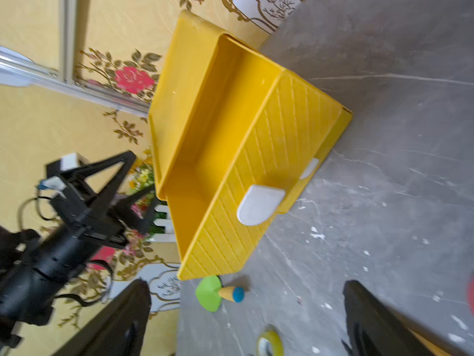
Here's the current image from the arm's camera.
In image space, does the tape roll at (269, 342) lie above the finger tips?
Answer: no
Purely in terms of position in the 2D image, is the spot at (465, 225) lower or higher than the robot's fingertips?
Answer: higher
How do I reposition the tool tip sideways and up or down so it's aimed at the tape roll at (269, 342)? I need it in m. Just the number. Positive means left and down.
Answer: [-0.043, 0.321]
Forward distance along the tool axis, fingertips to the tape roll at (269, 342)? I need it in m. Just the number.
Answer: 0.146
